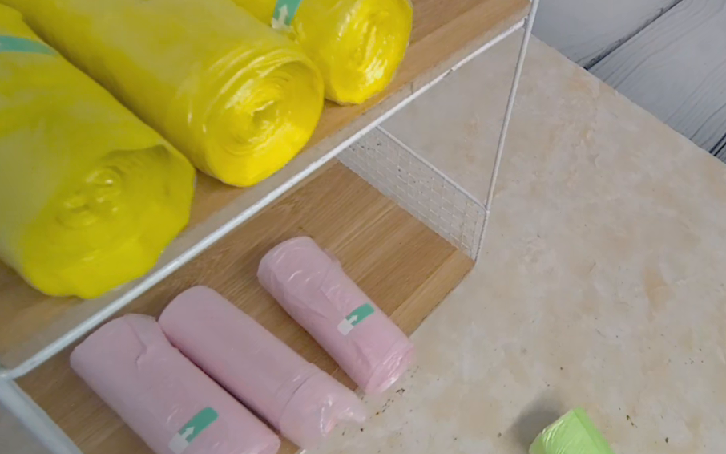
distance from camera to pixel (545, 87), in centimeters? Round it. Spell it out.
Sixty-seven centimetres.

Report the depth value at pixel (616, 233). Measure in centimeters. Round it. Spell it out.
Fifty-three centimetres.

Find the real distance, not the image one, between pixel (216, 14) and pixel (616, 233). Measure in centimeters. Round it. Spell it out.
Forty-five centimetres.

Range to pixel (288, 244), in centimeters? Round it. Spell it out.
Forty-five centimetres.

Need the closer of pixel (216, 14) and pixel (89, 192) to the camera.
Pixel (89, 192).

i need the depth for pixel (128, 28)
Measure in centimeters. Round it. Spell it out.
Twenty-one centimetres.

How much distance separates the camera from pixel (323, 118), in centimeters? Round it. Spell it out.
Twenty-five centimetres.

